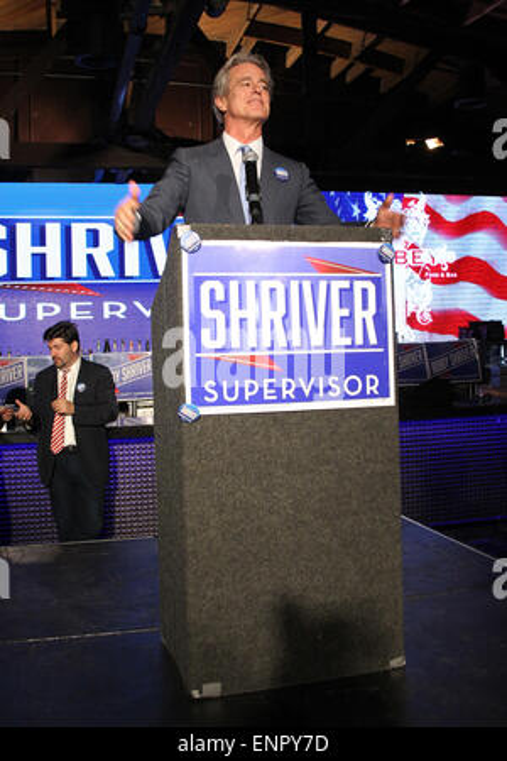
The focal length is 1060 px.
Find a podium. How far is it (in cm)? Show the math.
Location: (278, 459)
Endpoints: (267, 225), (281, 685)
Size in the image = √((281 - 267)² + (685 - 225)²) = 460 px
True size ≈ 123.9 cm
Distance from the camera = focal length × true size / size in the image = 1060 × 123.9 / 460 = 285.5 cm
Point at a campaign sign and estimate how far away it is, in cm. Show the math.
Location: (286, 327)
Endpoints: (185, 323), (391, 330)
Size in the image = √((391 - 185)² + (330 - 323)²) = 206 px
True size ≈ 55.8 cm
Distance from the camera = focal length × true size / size in the image = 1060 × 55.8 / 206 = 287.1 cm
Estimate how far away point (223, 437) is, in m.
2.812
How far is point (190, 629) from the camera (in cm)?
277.2
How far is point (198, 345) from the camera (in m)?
2.805
